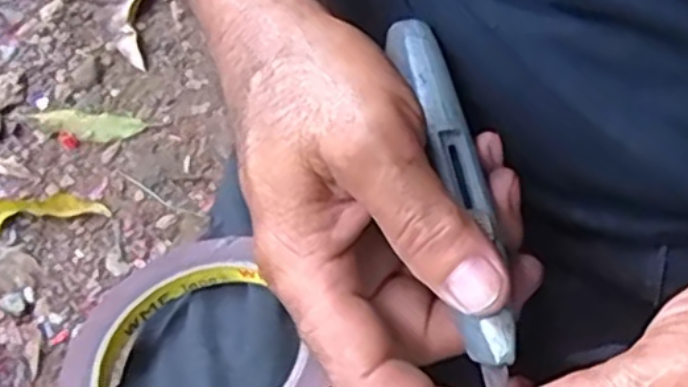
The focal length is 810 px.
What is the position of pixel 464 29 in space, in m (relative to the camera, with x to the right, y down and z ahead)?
(0.044, -0.059, 0.290)

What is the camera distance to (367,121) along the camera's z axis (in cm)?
21.9

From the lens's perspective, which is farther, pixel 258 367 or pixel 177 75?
pixel 177 75

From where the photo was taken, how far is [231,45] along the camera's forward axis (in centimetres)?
25.8

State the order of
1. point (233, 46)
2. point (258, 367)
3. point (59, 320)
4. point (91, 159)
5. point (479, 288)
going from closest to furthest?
1. point (479, 288)
2. point (233, 46)
3. point (258, 367)
4. point (59, 320)
5. point (91, 159)

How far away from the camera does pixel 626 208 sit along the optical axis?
0.297m

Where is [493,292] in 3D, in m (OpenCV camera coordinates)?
(0.041, 0.027, 0.220)

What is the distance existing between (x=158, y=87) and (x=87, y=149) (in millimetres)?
101

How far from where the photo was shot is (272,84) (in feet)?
0.782

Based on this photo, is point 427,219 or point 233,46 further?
point 233,46

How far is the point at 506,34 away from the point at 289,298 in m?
0.113

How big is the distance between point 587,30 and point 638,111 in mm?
33

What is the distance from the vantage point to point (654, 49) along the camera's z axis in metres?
0.252

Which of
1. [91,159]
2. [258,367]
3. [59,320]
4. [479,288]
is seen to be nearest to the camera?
[479,288]

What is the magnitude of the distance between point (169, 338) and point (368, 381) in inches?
4.85

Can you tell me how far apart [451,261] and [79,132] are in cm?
68.3

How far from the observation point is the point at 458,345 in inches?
10.16

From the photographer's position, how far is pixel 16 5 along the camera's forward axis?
0.937 metres

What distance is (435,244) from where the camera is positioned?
222 mm

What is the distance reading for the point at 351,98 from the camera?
223mm

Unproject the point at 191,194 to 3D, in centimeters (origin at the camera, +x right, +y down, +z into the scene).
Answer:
(-14.9, 0.1, 80.2)

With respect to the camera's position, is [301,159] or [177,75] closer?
[301,159]

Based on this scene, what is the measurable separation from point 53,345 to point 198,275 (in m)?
0.469
